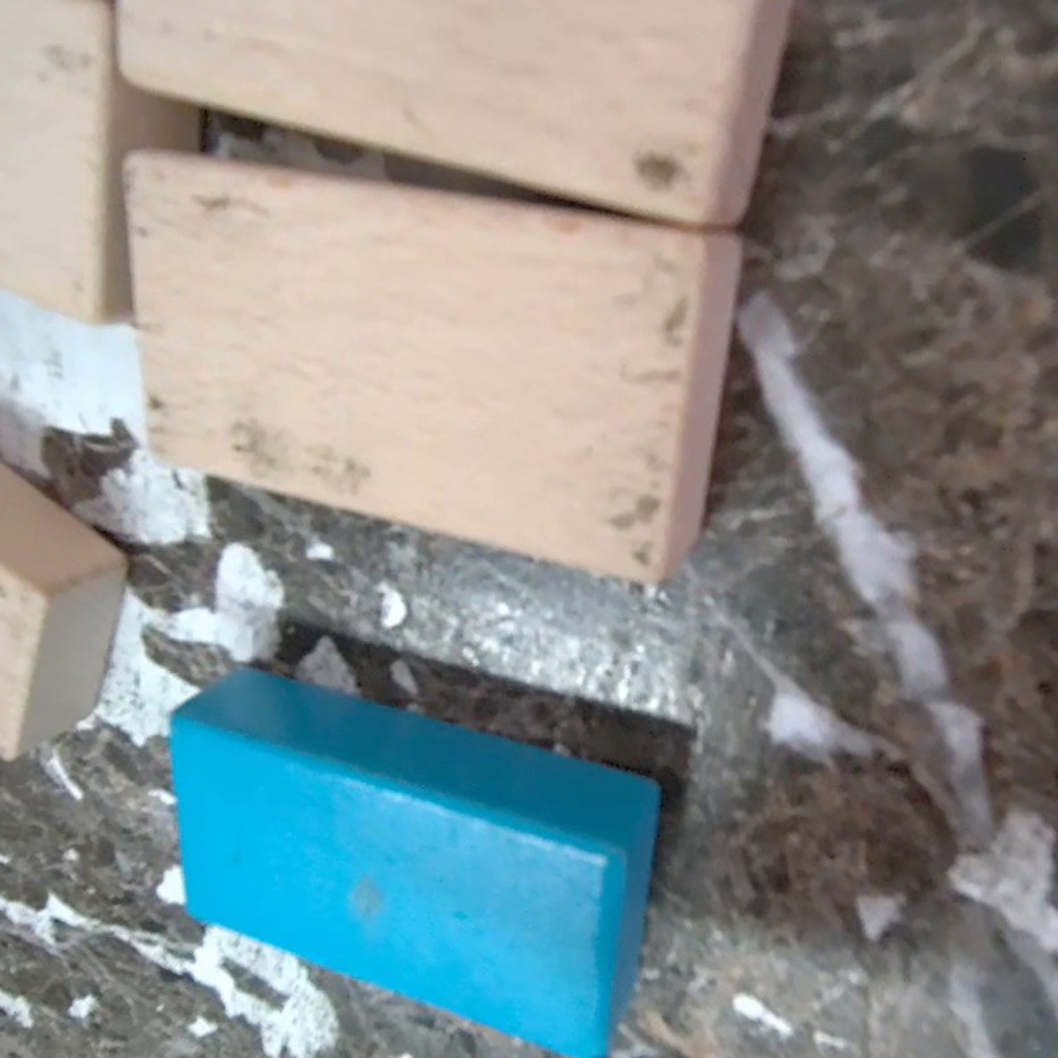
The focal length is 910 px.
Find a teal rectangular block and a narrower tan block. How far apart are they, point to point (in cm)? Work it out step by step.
Teal rectangular block: pixel (420, 851), depth: about 10.6 cm
Narrower tan block: pixel (456, 364), depth: about 8.4 cm
Offset in the image plane: about 4.8 cm
Depth offset = 10.6 - 8.4 = 2.2 cm
Distance = sqrt(offset in the image plane^2 + depth offset^2) = sqrt(4.8^2 + 2.2^2) = 5.3 cm
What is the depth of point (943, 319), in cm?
8.4
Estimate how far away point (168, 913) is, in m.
0.15
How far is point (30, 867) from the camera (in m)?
0.16
